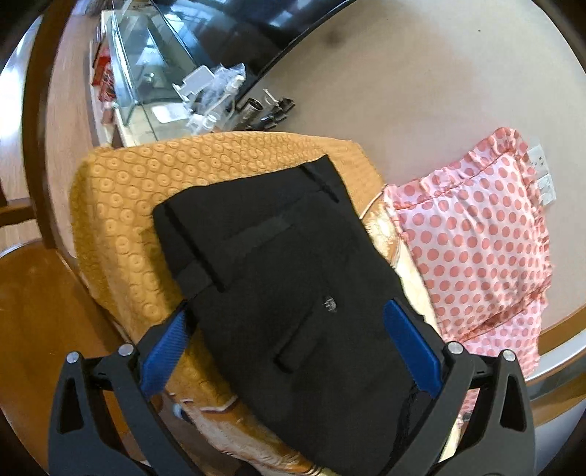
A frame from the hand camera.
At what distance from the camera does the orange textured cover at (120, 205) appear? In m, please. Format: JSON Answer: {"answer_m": 0.099}
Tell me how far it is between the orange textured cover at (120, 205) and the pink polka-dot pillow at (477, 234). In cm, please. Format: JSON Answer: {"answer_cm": 60.6}
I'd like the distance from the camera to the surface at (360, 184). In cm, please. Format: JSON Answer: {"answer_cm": 39.8}
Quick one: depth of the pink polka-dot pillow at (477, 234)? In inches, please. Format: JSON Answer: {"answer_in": 15.5}
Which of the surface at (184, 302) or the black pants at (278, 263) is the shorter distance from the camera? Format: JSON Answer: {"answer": "surface at (184, 302)"}
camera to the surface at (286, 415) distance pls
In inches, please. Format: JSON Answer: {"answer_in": 3.8}
